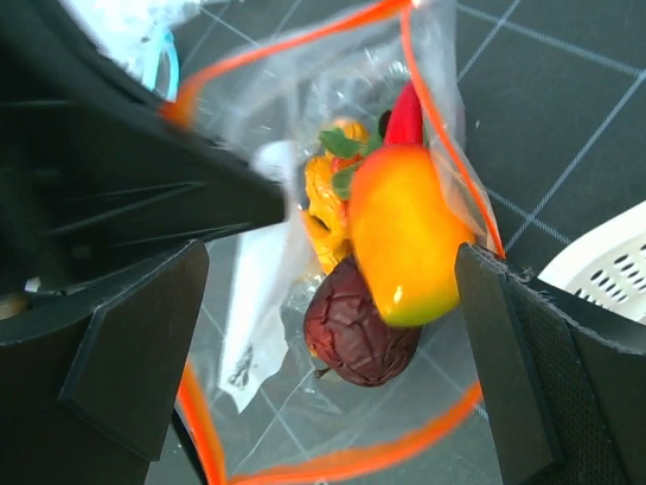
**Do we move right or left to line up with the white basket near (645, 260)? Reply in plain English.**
To grasp the white basket, the jaws have to slide right.

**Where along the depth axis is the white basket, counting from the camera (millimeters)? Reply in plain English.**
By my estimate, the white basket is 198 mm from the camera.

